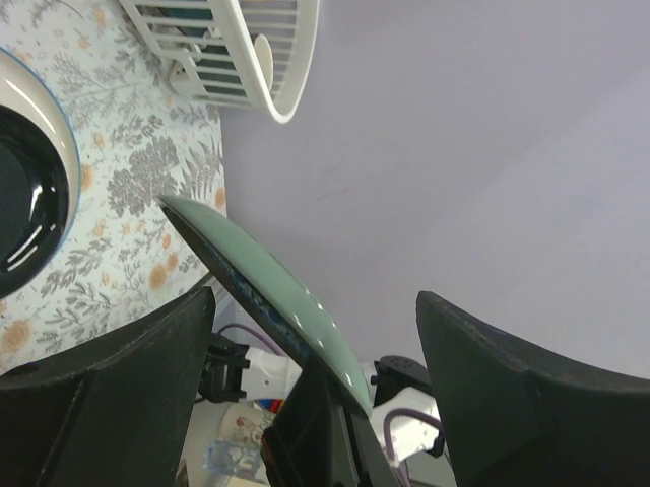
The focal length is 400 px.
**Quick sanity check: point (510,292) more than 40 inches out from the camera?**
no

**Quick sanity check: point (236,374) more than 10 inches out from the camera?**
yes

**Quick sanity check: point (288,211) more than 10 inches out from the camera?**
yes

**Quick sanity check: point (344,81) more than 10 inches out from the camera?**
yes

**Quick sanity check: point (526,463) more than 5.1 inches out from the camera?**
no

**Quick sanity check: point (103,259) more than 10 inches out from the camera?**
yes

